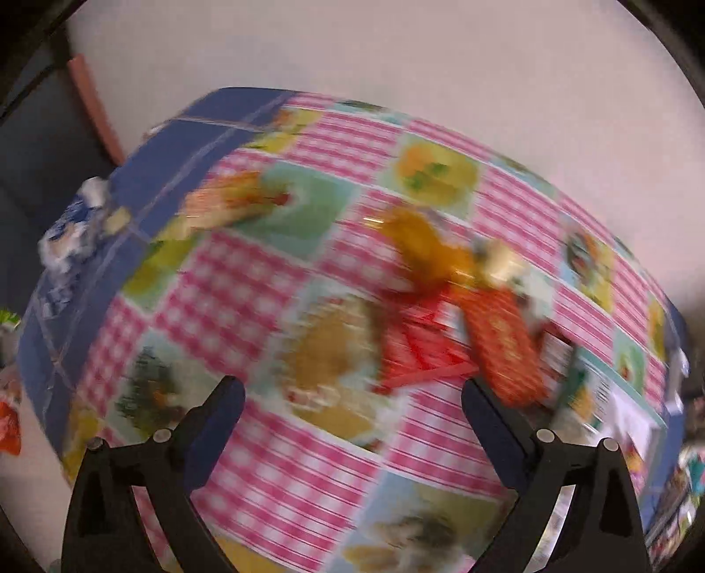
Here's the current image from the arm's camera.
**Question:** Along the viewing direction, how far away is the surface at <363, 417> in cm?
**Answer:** Approx. 19.8cm.

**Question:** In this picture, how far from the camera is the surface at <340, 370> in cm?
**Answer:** Approx. 21.1cm.

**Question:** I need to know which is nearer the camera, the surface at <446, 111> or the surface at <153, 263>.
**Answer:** The surface at <153, 263>.

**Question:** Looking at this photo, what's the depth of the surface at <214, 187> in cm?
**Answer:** Approx. 23.4cm.

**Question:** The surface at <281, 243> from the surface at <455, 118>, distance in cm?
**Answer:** Approx. 30.9cm.

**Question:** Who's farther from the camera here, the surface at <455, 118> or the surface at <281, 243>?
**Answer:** The surface at <455, 118>.

